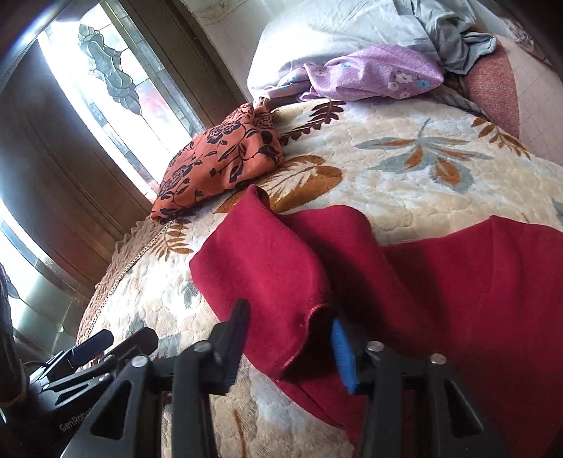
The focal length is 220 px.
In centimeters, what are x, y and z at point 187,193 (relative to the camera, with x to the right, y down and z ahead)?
(-13.9, -8.3, 28.7)

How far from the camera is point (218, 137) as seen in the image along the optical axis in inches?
12.37

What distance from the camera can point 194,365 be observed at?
0.064 meters

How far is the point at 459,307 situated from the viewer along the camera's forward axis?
101 millimetres

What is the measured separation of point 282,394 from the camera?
123 millimetres

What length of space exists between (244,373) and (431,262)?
0.520 feet

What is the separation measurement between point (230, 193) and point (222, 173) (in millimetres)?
34

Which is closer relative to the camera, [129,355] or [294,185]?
[129,355]

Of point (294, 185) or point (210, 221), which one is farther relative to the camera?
point (210, 221)

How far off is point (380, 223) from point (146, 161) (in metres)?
0.799

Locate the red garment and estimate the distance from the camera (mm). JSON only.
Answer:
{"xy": [267, 268], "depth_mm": 146}

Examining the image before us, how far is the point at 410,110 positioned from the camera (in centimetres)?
23.6

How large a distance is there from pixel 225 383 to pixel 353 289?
7.9 cm

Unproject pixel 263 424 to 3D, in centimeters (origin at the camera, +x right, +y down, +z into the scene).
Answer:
(-1.4, 11.8, 11.3)

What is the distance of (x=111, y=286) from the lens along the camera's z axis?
307 mm

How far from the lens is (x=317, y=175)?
0.244 m

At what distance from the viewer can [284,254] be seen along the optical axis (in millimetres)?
130

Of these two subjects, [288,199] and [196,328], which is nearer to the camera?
[196,328]
